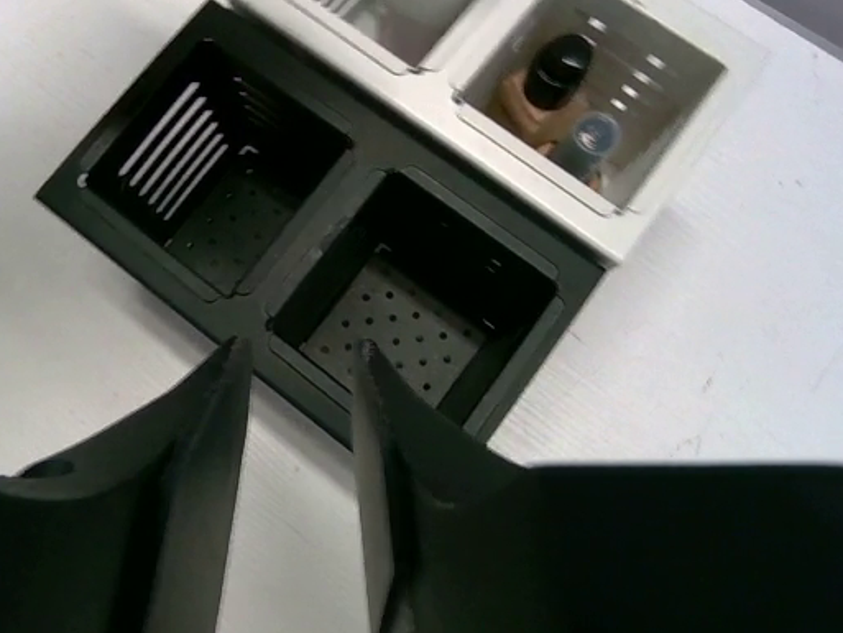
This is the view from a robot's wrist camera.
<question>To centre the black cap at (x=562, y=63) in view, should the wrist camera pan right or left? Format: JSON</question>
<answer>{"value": "right"}</answer>
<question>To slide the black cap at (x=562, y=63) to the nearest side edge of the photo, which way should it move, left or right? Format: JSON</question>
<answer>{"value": "right"}</answer>
